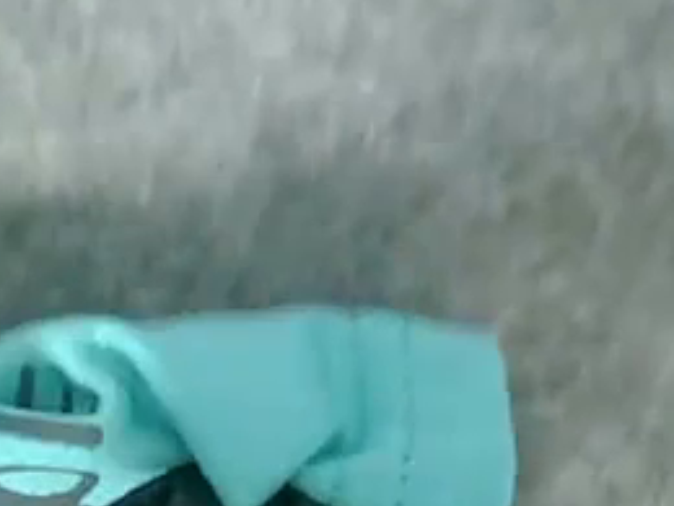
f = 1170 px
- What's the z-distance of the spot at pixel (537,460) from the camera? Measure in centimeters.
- 15.8 cm.
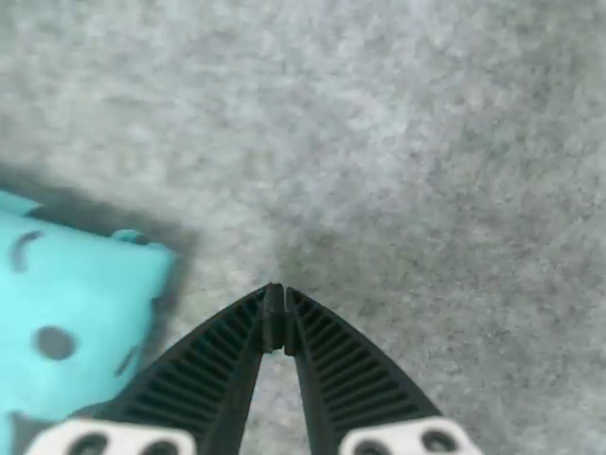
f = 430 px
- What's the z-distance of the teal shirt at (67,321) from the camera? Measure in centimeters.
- 10.8 cm.
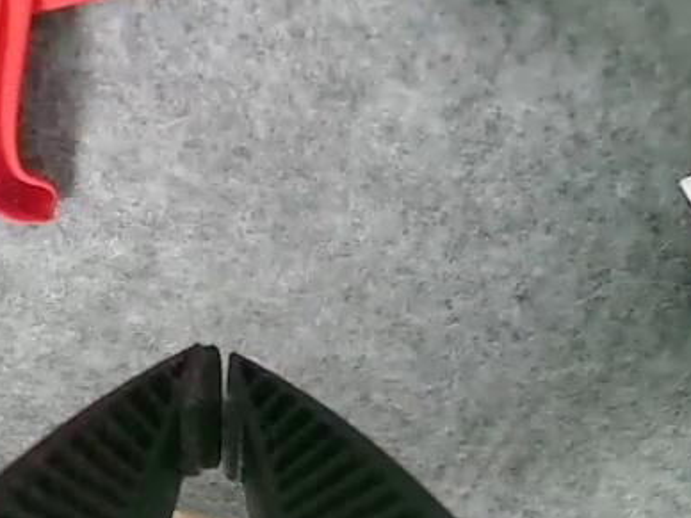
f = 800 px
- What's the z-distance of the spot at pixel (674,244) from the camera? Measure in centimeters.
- 21.4 cm.
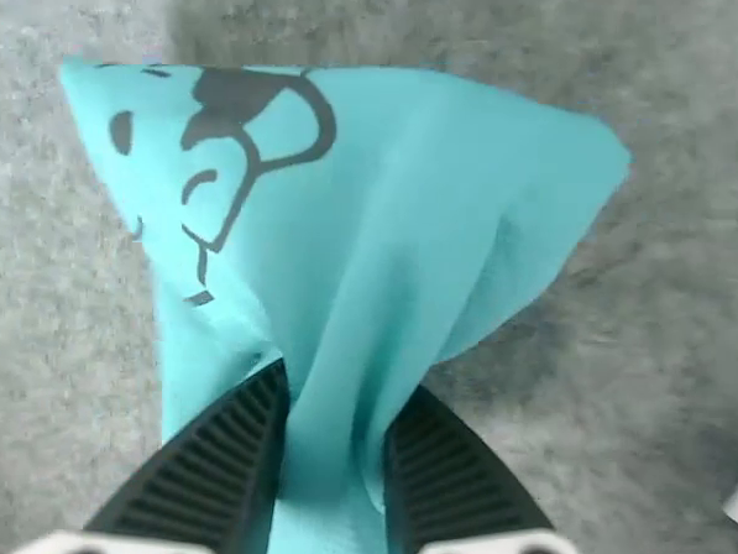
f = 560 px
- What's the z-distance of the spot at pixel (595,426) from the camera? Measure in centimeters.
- 19.9 cm.
